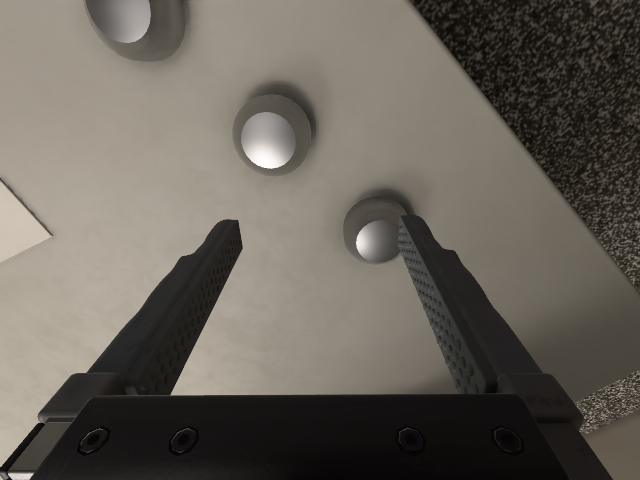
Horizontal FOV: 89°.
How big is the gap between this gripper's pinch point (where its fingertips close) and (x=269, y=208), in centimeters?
28.3

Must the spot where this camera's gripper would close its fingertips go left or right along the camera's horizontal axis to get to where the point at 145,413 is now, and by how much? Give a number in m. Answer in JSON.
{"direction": "left", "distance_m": 0.031}

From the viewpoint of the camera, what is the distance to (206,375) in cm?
58.9

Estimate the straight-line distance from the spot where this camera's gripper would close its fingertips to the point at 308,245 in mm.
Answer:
297

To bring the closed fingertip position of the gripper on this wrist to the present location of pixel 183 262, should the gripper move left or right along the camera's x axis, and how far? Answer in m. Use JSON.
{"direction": "left", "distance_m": 0.053}

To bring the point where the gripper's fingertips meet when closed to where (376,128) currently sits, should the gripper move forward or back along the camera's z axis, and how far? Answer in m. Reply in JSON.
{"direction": "forward", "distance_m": 0.222}

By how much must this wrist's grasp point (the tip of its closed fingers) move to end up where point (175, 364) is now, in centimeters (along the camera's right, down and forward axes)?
(-4.2, 4.1, -7.1)

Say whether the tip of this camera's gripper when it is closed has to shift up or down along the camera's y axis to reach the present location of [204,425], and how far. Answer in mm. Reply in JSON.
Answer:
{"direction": "down", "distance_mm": 36}

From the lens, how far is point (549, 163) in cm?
117.4

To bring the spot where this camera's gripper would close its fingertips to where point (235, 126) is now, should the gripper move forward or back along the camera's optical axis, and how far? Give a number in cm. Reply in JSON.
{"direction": "forward", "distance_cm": 19.6}

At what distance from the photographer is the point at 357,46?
1.158ft

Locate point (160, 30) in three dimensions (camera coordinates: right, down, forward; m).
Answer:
(-0.157, -0.206, 0.320)

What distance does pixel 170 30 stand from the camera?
0.326 m

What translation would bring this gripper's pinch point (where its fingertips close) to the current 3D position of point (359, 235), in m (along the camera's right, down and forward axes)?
(0.050, -0.001, 0.237)

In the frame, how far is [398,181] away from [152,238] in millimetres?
351

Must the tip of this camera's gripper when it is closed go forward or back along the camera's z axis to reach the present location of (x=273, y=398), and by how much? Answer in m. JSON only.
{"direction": "back", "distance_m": 0.108}

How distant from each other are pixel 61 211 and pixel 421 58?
0.502 m

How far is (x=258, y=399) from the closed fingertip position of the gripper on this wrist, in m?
0.114

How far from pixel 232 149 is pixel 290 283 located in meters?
0.210

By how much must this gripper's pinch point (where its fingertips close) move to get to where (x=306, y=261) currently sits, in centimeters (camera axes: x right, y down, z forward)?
(-1.9, 3.6, 30.8)
